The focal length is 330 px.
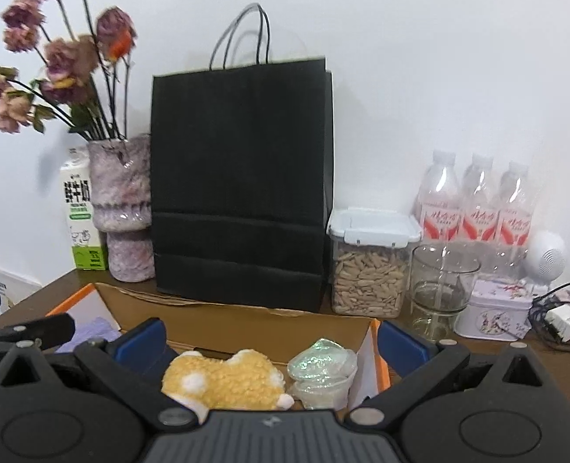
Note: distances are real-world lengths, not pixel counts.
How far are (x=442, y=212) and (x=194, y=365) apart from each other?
35.8 cm

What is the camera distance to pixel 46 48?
299 millimetres

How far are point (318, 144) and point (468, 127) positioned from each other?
0.817 ft

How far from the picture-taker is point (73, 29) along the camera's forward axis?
0.510m

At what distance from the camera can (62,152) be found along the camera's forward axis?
615mm

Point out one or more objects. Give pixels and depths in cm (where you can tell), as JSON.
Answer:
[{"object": "glittery clear packet", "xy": [323, 374]}, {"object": "small printed tin", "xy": [496, 315], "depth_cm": 35.0}, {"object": "water bottles", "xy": [479, 208]}, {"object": "seed jar", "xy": [370, 269], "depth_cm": 40.3}, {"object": "yellow plush toy", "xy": [224, 379], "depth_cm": 23.7}, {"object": "glass", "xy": [440, 291]}]

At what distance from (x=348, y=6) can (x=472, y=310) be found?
0.464 m

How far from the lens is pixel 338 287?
1.391 ft

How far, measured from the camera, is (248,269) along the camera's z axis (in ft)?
1.440

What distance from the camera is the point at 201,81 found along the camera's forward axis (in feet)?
1.289

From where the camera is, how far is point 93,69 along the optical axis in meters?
0.353

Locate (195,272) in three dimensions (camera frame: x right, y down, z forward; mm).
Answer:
(-131, 60, 462)

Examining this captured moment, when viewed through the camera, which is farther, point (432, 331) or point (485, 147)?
point (485, 147)

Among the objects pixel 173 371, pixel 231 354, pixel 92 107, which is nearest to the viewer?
pixel 173 371

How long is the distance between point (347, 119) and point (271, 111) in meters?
0.140

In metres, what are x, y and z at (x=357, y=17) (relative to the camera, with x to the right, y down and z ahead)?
(0.111, -0.323, 0.406)

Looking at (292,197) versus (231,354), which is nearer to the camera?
(231,354)

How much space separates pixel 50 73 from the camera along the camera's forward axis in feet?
1.030
